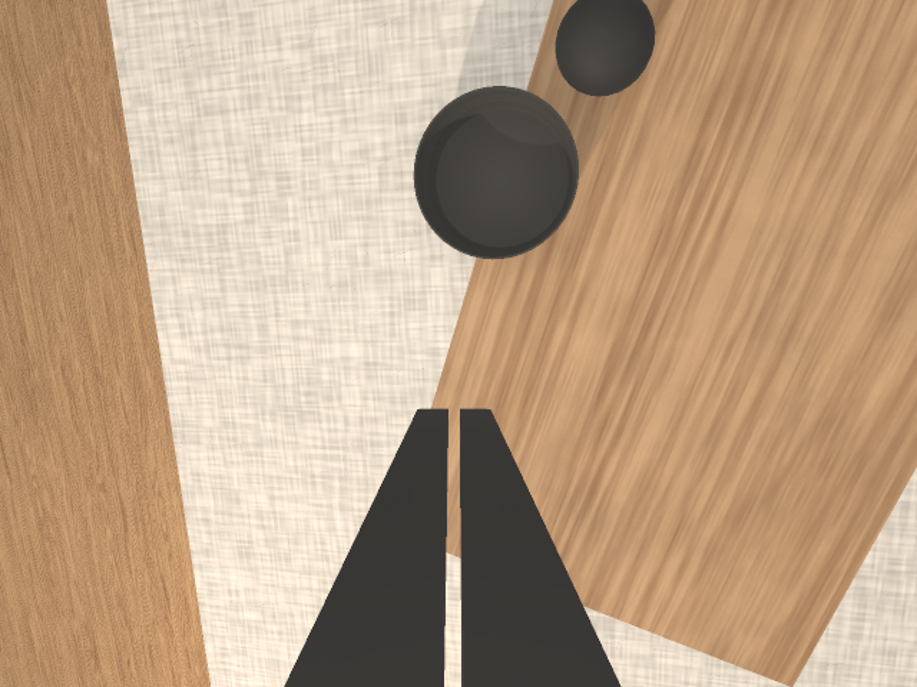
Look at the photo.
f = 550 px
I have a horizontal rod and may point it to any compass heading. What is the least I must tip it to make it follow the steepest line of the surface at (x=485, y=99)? About 82 deg
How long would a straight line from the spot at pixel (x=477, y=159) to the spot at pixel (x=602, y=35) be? About 0.110 m
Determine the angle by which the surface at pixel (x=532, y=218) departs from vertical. About 90 deg
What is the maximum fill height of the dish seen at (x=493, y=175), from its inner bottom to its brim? About 0.036 m
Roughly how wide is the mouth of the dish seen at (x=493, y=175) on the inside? About 0.101 m
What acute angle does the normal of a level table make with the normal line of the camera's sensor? About 16 deg
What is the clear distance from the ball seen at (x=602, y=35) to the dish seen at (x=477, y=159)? About 0.018 m
